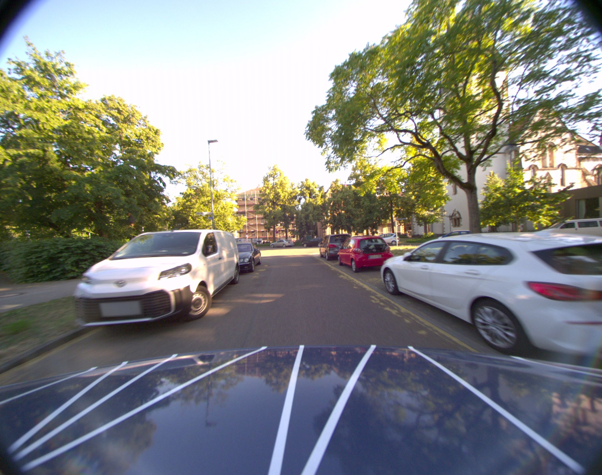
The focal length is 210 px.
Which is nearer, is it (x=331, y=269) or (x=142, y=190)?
(x=331, y=269)

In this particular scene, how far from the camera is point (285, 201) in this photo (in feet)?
149

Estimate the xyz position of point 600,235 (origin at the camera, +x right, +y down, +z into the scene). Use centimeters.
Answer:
(2540, -36, 1803)

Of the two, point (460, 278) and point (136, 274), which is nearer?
point (460, 278)

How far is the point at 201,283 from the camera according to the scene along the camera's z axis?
4.37 metres

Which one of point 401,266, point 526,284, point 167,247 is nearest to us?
point 526,284

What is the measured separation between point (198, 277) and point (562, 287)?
5.15 m

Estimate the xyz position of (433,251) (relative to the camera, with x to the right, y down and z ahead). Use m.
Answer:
(2.48, 0.22, 3.98)

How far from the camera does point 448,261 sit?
343cm

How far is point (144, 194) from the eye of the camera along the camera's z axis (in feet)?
48.1

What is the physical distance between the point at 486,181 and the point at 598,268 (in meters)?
37.6

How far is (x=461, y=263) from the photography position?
11.4ft

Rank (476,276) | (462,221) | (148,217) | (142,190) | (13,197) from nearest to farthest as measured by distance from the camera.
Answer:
(476,276), (13,197), (142,190), (148,217), (462,221)

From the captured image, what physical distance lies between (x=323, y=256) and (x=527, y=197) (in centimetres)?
1469

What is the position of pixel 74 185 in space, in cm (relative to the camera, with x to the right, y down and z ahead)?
(-1301, -309, 1210)

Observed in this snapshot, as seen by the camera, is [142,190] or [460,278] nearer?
[460,278]

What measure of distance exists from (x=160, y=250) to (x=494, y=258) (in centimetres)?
676

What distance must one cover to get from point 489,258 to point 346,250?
737 centimetres

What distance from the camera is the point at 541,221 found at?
1560 cm

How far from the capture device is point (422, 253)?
4.21 metres

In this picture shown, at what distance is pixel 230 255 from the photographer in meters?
6.94

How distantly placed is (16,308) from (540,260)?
11185 mm

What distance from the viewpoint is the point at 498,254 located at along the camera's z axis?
281 cm
